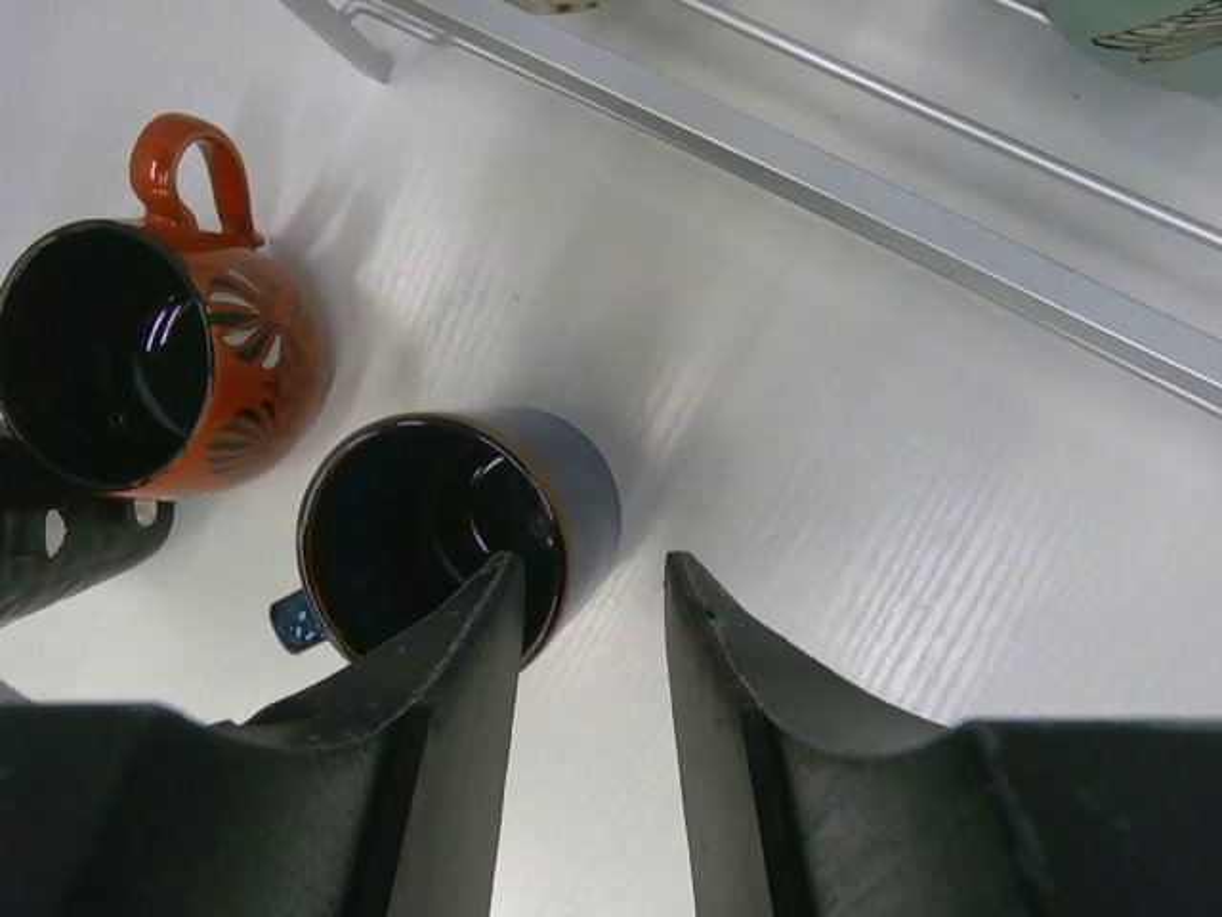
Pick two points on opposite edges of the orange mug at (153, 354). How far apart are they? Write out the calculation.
True size ≈ 9.1 cm
Edges: (47, 465), (262, 240)
Size in the image = √((262 − 47)² + (465 − 240)²) = 311 px
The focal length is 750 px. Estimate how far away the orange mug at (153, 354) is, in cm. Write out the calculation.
Depth = focal length × true size ÷ size in the image = 750 × 9.1 ÷ 311 = 21.9 cm
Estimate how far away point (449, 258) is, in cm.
24.0
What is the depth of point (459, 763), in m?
0.082
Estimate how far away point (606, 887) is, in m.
0.248
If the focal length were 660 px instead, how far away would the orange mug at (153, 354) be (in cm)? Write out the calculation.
Depth = focal length × true size ÷ size in the image = 660 × 9.1 ÷ 311 = 19.3 cm
